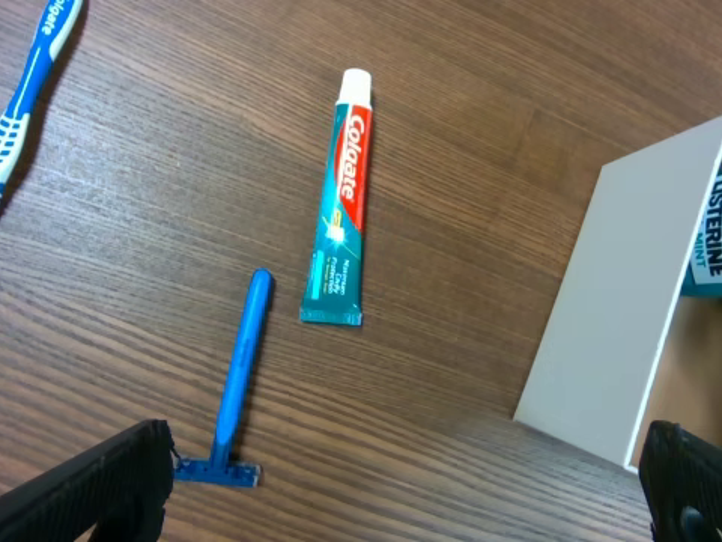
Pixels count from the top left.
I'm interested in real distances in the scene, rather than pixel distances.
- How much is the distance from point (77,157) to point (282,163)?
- 0.103 meters.
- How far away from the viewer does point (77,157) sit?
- 0.265 meters.
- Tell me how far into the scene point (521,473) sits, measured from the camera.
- 0.295 meters.
